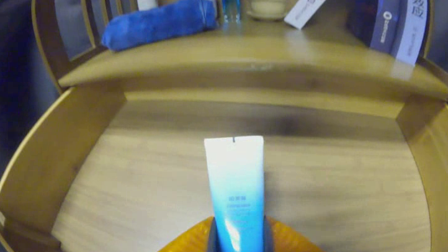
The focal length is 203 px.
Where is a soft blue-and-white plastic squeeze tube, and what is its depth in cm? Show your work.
Position in the image: (235, 195)
Opposite edges: (213, 209), (263, 207)
Size in pixels = √((263 - 213)² + (209 - 207)²) = 50 px
Real size ≈ 3.2 cm
Distance = focal length · real size / size in pixels = 203 · 3.2 / 50 = 13.0 cm
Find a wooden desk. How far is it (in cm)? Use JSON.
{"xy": [261, 59], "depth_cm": 16.3}
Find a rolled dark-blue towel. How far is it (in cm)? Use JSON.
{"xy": [158, 22], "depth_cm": 21.2}
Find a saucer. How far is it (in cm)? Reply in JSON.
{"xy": [267, 17], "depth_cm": 31.7}
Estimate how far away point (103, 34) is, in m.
0.199
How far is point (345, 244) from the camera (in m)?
0.159
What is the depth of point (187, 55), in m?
0.183
